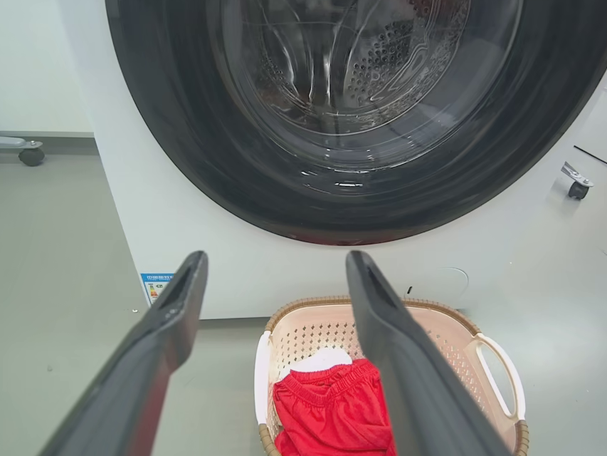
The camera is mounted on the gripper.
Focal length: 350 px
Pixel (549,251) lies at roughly 95.7 centimeters from the camera.
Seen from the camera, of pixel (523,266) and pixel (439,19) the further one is pixel (523,266).
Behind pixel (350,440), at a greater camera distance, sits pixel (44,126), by 59.6 centimeters.
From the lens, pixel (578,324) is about 75.0 centimeters away.
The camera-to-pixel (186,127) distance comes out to 36.5 centimeters.
